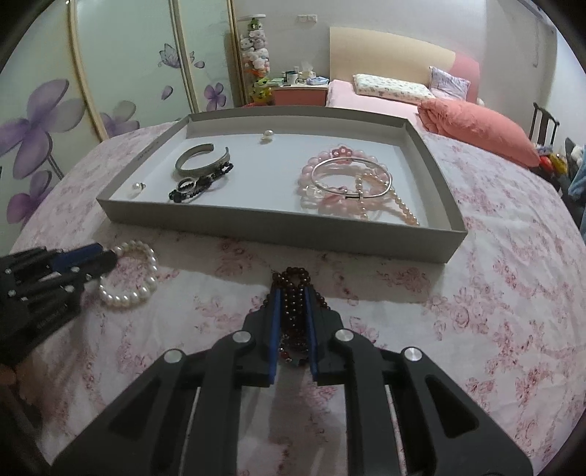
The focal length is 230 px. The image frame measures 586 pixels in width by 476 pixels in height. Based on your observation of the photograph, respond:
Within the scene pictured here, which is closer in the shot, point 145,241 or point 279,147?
point 145,241

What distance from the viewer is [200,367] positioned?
64 millimetres

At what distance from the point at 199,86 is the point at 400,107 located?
4.636ft

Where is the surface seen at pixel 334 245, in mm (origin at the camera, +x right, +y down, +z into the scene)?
(28, 4, 143)

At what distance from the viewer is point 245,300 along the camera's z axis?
0.131 metres

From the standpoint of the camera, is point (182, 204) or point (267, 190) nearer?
point (182, 204)

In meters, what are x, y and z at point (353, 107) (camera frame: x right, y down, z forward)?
(0.370, -0.796, 1.162)

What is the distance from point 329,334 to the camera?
3.19 inches

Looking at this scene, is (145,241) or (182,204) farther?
(145,241)

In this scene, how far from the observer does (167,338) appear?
11.5cm

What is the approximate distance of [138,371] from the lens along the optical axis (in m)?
0.098

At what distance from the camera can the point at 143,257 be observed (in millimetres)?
157

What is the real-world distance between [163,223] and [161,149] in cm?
15.7

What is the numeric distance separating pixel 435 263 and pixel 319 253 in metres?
0.087

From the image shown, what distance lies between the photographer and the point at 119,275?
0.478ft

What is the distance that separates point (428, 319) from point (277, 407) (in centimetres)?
10.2

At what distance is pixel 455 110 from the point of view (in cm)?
73.9
